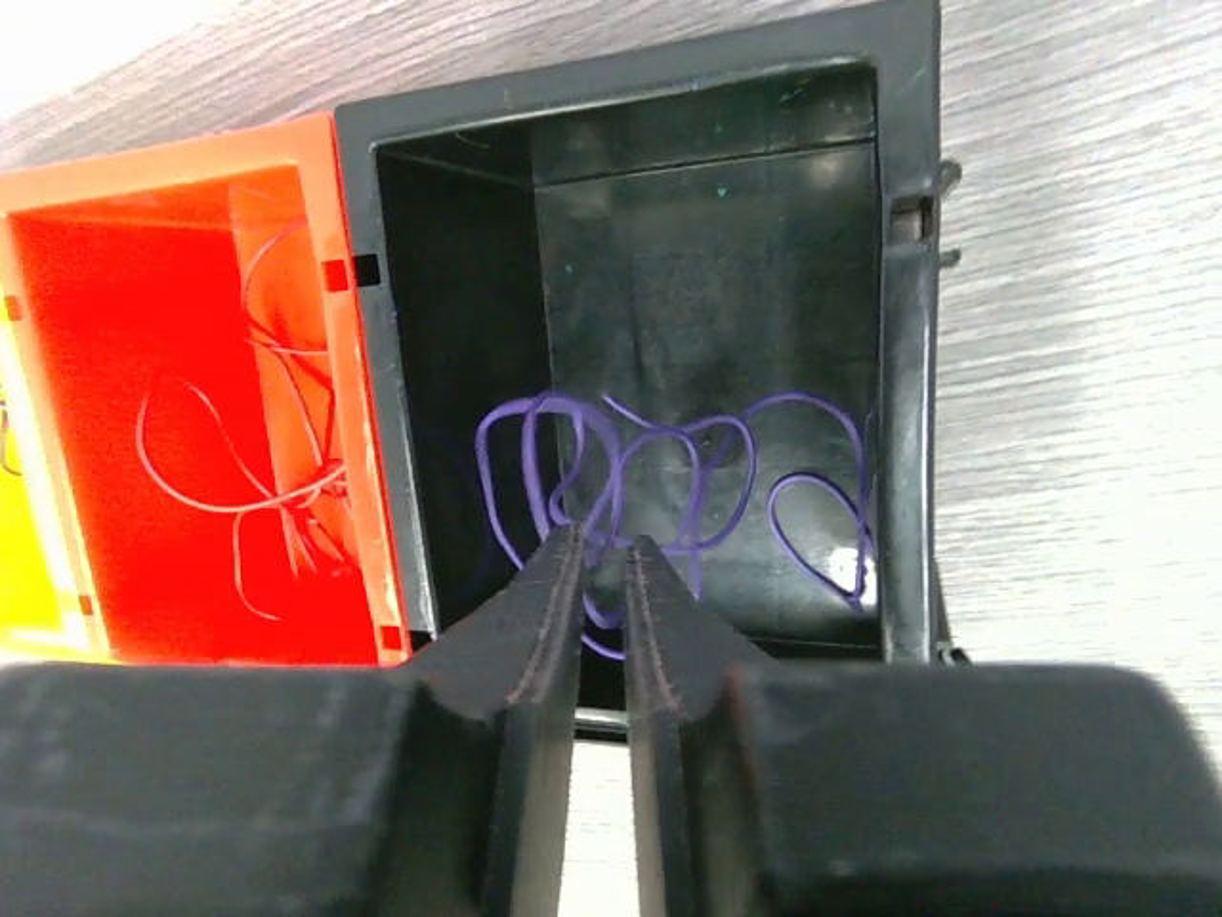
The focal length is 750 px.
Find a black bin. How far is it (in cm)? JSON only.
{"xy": [684, 230], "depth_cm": 21.7}
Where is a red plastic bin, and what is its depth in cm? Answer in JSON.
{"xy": [176, 277], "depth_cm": 24.8}
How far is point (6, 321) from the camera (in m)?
0.21
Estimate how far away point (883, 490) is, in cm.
14.3
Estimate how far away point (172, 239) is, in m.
0.24
